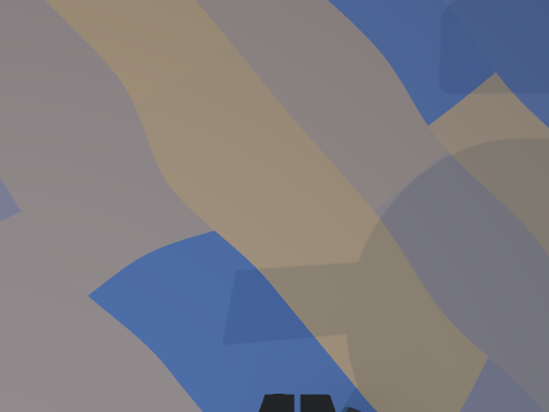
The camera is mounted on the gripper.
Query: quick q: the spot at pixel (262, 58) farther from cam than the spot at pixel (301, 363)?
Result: Yes.
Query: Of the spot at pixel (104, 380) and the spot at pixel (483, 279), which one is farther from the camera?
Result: Of the spot at pixel (483, 279) and the spot at pixel (104, 380), the one with the larger depth is the spot at pixel (483, 279).
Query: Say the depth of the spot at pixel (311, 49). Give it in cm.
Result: The range from the camera to the spot at pixel (311, 49) is 23.9 cm.
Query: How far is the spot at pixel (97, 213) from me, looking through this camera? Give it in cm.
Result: From where the picture was taken, the spot at pixel (97, 213) is about 20.1 cm away.
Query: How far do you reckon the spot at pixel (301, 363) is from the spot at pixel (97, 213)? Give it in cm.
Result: The distance of the spot at pixel (301, 363) from the spot at pixel (97, 213) is about 8.5 cm.
